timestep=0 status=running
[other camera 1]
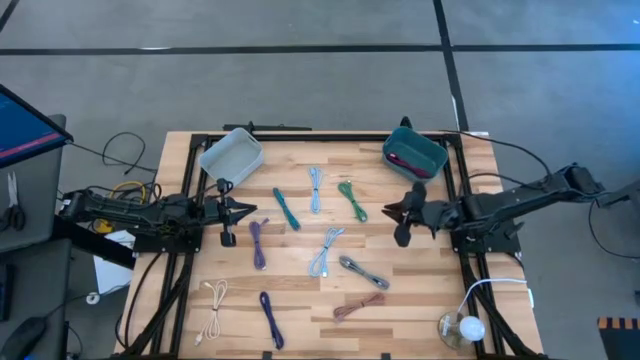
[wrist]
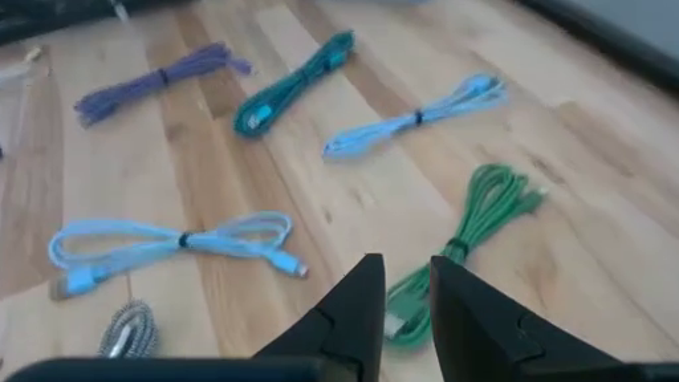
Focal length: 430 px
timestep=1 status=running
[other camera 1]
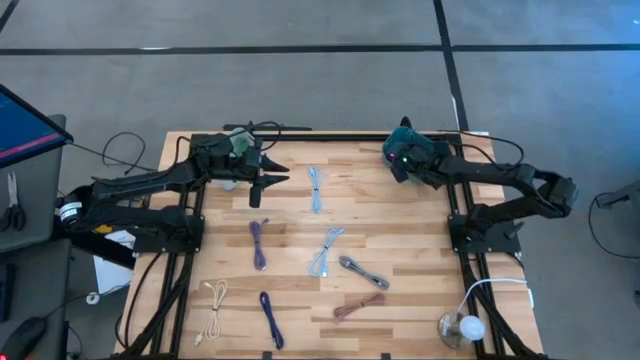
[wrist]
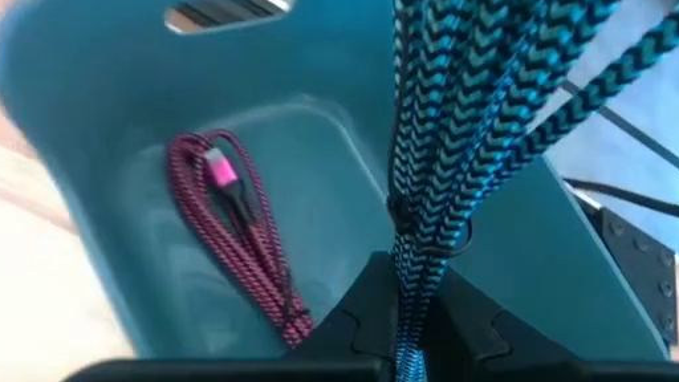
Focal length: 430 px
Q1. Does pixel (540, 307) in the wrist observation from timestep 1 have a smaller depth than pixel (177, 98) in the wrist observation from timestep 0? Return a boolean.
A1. True

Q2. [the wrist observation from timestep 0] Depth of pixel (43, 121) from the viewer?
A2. 43.6cm

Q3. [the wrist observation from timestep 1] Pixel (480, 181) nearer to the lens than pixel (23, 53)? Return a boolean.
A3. True

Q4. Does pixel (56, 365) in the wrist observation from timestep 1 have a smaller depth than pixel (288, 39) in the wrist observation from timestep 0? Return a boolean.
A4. True

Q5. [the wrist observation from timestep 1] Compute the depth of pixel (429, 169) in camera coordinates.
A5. 7.4cm

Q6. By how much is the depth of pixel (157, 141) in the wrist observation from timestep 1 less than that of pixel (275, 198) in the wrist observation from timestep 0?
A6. 14.7cm

